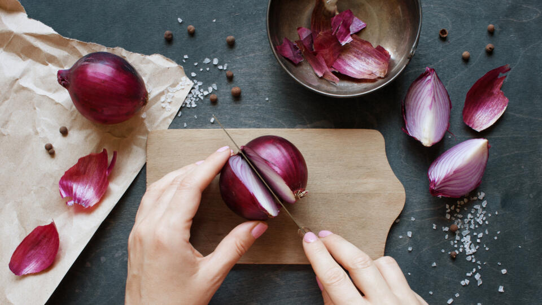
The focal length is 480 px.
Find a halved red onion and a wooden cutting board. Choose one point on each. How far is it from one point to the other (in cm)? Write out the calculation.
Halved red onion: pixel (427, 109), depth ≈ 44.7 cm
Wooden cutting board: pixel (327, 203), depth ≈ 45.3 cm
Offset across the image ≈ 12.8 cm
Depth offset = 45.3 - 44.7 = 0.6 cm
Total distance = sqrt(offset across the image^2 + depth offset^2) = sqrt(12.8^2 + 0.6^2) = 12.8 cm
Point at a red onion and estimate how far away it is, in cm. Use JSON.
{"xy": [104, 88], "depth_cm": 42.2}
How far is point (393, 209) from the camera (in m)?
0.454
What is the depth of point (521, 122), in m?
0.467
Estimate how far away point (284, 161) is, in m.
0.412
